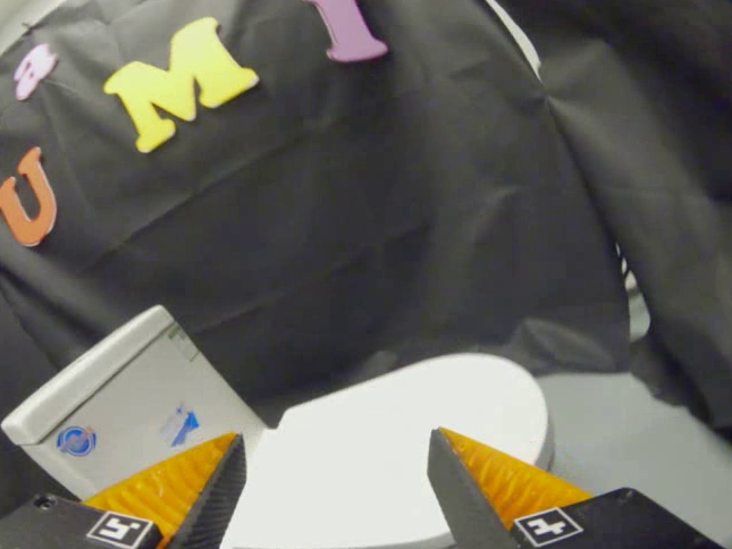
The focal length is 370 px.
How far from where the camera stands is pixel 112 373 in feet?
1.289

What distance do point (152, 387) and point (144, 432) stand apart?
0.279ft

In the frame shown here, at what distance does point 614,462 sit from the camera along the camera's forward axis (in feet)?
1.837

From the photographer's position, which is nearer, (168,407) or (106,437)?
(106,437)

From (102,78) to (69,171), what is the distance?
0.959 ft

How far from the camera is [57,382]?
298 millimetres

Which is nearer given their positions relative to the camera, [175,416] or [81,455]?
[81,455]

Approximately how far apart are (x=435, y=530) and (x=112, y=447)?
1.306 feet

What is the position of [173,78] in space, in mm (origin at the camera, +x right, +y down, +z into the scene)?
(-422, -520, 624)

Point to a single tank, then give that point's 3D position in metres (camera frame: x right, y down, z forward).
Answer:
[122,408], at (-0.326, 0.204, 0.377)

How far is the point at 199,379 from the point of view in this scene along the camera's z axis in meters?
0.552

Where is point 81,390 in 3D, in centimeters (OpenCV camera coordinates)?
(-35.3, 16.2, 32.8)

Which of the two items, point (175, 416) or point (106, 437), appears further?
point (175, 416)

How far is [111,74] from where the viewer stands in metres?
0.588

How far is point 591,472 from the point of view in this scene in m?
0.573

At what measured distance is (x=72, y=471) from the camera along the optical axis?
0.841 ft

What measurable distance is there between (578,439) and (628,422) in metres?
0.142

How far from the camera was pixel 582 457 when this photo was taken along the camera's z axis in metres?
0.625
